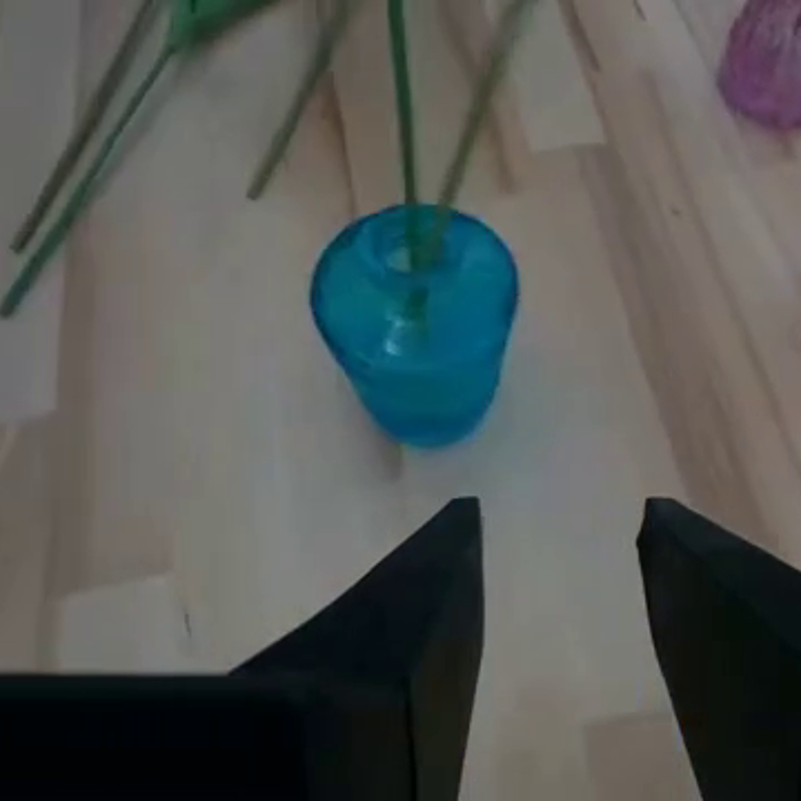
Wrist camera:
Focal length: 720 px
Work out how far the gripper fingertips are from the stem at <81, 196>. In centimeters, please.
34.1 centimeters
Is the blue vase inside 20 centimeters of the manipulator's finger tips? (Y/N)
Y
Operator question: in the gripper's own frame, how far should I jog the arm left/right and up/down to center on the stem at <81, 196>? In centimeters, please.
21.5 centimeters to the left, 2.7 centimeters up
